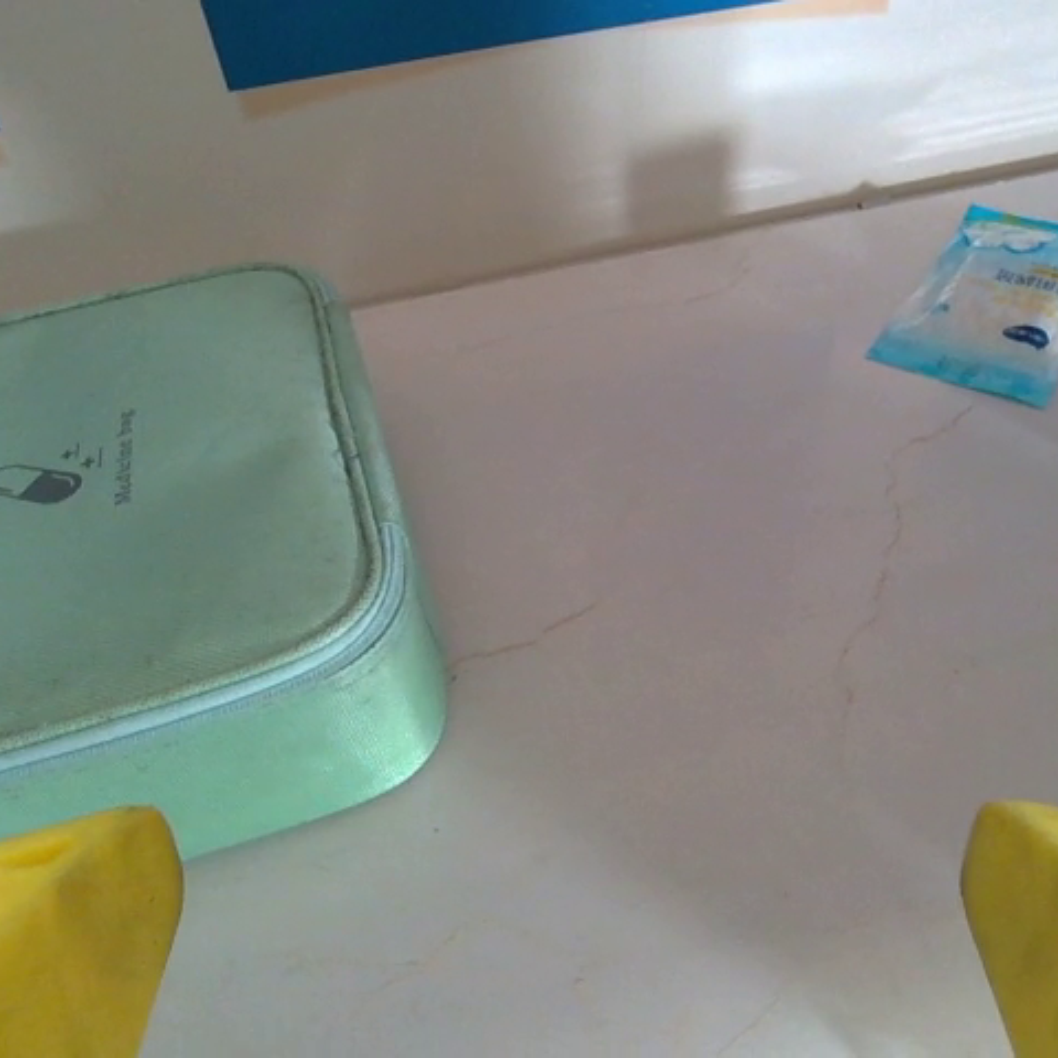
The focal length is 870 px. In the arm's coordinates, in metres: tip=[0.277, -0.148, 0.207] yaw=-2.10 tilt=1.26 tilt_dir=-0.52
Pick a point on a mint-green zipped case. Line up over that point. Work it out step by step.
Mint-green zipped case: pixel (91, 574)
Going straight down, the gripper lands: below the picture
Error right in the picture: about -0.158 m
Error up in the picture: about 0.149 m
Picture right, in the arm's axes = (cos(yaw), sin(yaw)) = (cos(-2.10), sin(-2.10)) = (-0.505, -0.863)
Picture up, in the arm's axes = (-sin(yaw), cos(yaw)) = (0.863, -0.505)
Move = error right * picture right + error up * picture up = -0.158 * (-0.505, -0.863) + 0.149 * (0.863, -0.505) = (0.208, 0.061) m
New position = tip + move = (0.277, -0.148) + (0.208, 0.061) = (0.485, -0.087) m
Length of the move = sqrt(0.208^2 + 0.061^2) = 0.217 m
Lined up already (within 0.02 m)? 0.217 >= 0.02, so no
